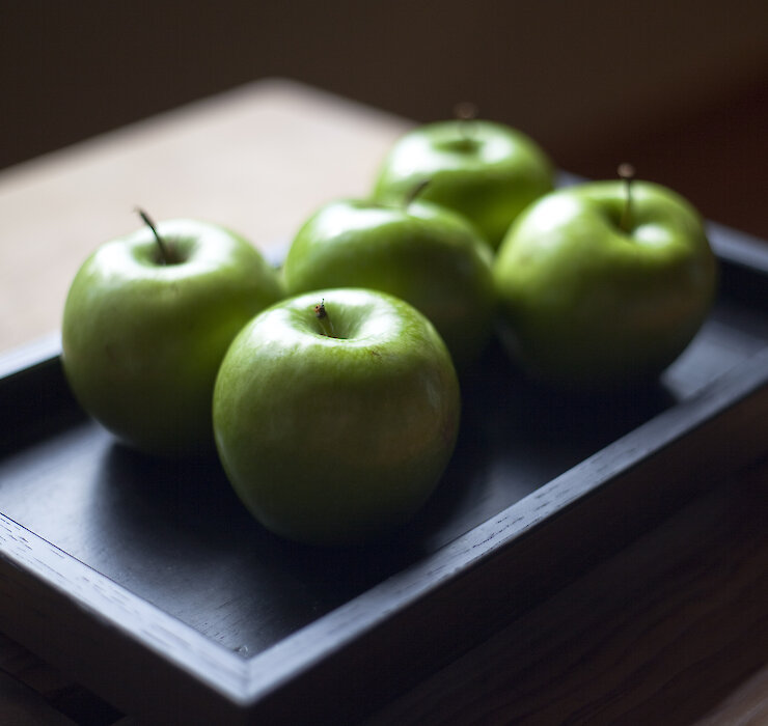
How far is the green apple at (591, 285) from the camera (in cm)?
70.1
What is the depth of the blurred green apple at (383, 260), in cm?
68.7
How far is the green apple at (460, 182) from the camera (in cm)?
75.9
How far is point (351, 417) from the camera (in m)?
0.615
